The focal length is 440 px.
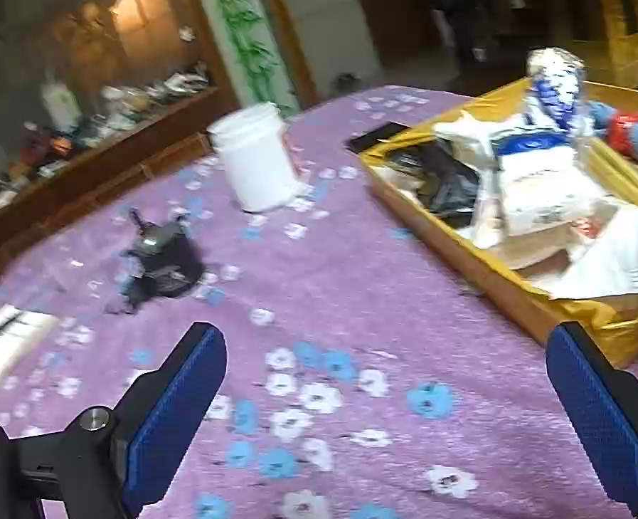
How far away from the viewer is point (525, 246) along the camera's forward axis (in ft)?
0.720

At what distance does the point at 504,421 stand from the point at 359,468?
7.1 cm

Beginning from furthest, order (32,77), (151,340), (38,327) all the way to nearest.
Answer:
(32,77) > (38,327) > (151,340)

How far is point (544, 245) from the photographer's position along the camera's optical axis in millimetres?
215

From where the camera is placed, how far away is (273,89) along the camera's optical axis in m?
1.444

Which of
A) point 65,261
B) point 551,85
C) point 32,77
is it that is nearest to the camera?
point 551,85

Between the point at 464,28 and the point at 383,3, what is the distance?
6.292ft

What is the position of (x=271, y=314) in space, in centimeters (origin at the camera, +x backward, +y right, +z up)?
(-32.5, -3.6, -4.1)

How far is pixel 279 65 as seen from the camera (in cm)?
141.6

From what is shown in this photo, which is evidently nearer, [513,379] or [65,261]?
[513,379]

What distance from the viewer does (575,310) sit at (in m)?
0.161

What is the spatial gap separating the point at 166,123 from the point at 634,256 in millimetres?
1290

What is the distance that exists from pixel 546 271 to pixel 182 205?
517mm

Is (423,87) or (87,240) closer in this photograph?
(87,240)

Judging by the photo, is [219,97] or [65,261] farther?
[219,97]

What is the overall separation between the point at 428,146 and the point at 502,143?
0.107 metres

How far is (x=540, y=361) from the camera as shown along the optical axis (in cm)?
19.6

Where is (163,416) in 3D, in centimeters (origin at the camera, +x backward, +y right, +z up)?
(-8.0, -3.2, -3.2)

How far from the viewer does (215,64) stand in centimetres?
123.0

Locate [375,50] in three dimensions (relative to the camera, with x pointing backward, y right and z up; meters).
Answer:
(-4.606, 0.600, 2.391)

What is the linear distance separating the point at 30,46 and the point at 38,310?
115.3cm

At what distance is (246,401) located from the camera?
10.19 inches

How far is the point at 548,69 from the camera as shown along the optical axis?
303 millimetres
